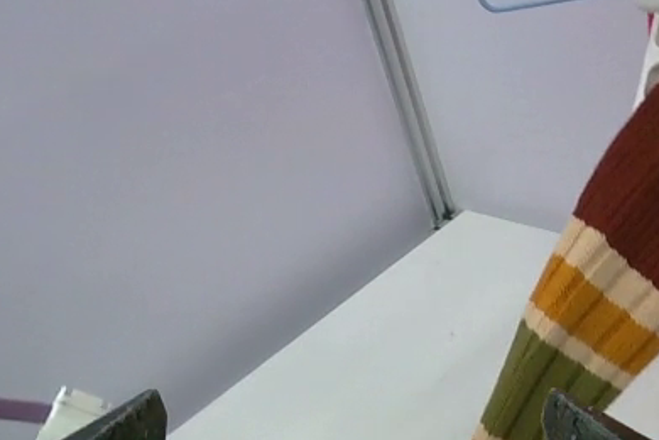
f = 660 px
Going by the picture, should the sock at 639,261 be shifted right or left to make it more off-centre?
right
Going by the picture, should the sock at 639,261 be shifted right or left to make it less off-centre?
left
